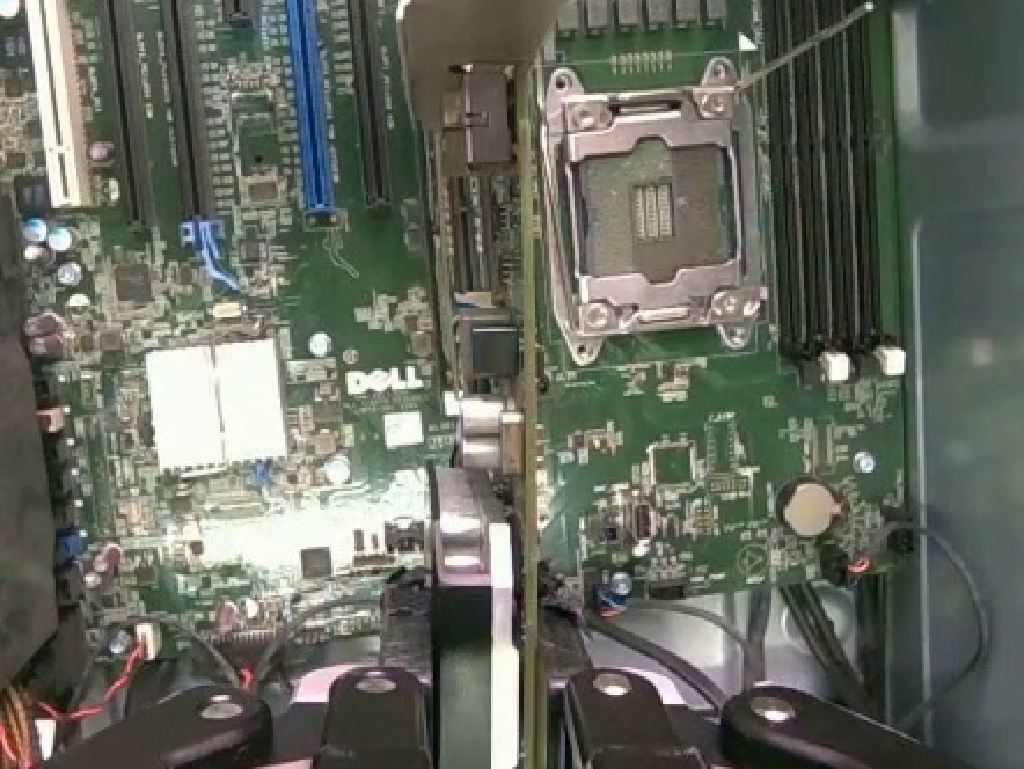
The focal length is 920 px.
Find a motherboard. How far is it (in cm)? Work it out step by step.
Pixel: (279, 295)
Edge pixels: (24, 233), (893, 149)
Apparent size = sqrt((893 - 24)^2 + (233 - 149)^2) = 873 px
Real size: about 30.3 cm
Depth = focal length * real size / apparent size = 920 * 30.3 / 873 = 31.9 cm
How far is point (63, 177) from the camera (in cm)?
29.7
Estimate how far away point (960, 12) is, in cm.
28.9
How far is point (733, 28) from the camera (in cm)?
31.7
